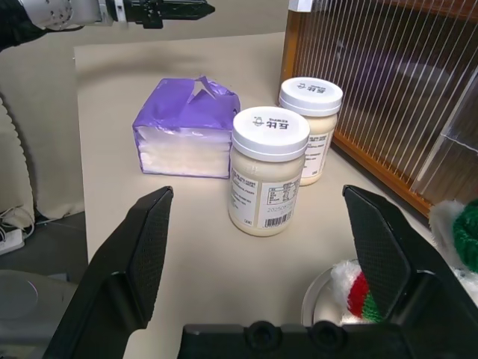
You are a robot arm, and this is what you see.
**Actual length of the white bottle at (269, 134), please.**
about 4.0 in

